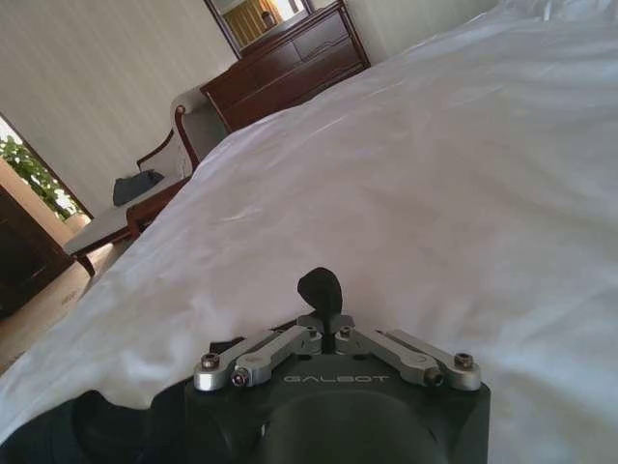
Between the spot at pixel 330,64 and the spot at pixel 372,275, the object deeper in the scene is the spot at pixel 330,64.
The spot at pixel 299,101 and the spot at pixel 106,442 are 2.65 m apart.
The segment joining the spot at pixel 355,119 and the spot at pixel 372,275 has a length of 0.46 m.
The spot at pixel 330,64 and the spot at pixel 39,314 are 3.20 m apart.
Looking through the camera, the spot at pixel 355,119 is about 0.70 m away.
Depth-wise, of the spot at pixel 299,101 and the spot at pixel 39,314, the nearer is the spot at pixel 299,101.
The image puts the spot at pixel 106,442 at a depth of 0.30 m.
